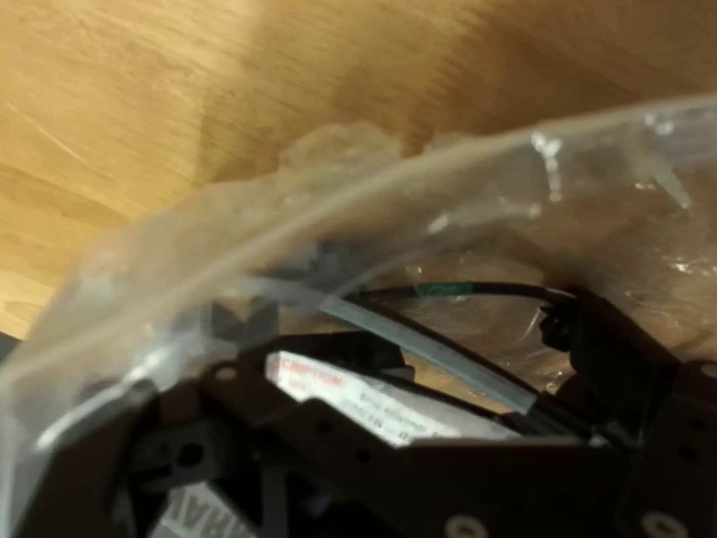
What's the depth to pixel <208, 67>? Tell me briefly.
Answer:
Approximately 15.3 centimeters.
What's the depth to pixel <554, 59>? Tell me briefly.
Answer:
Approximately 13.1 centimeters.
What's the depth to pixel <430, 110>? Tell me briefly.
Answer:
Approximately 14.7 centimeters.
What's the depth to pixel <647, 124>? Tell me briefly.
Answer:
Approximately 13.6 centimeters.
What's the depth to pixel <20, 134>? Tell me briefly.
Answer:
Approximately 18.9 centimeters.
